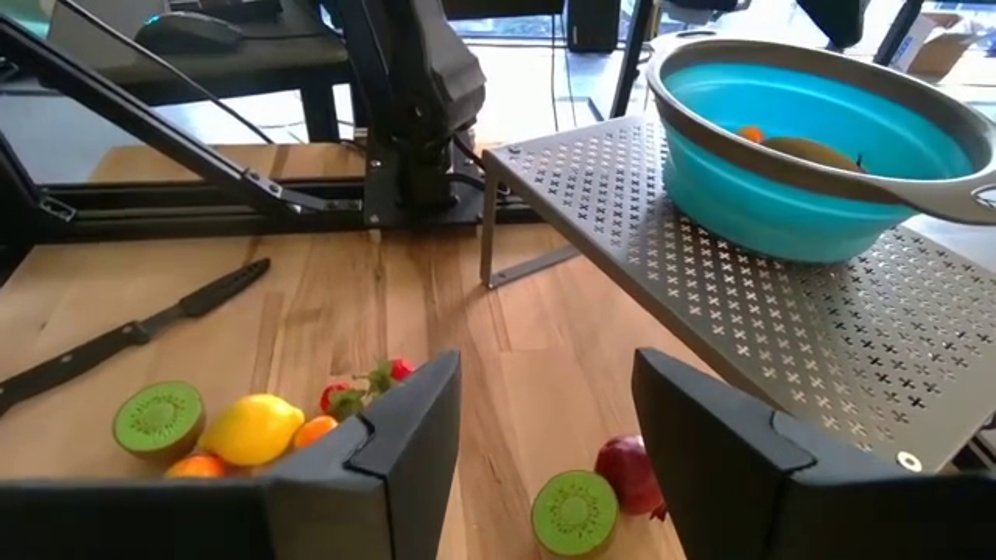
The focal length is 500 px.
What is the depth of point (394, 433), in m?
0.067
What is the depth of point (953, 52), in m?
3.309
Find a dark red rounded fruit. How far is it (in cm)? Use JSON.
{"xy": [629, 465], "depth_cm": 30.3}
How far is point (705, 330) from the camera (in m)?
0.259
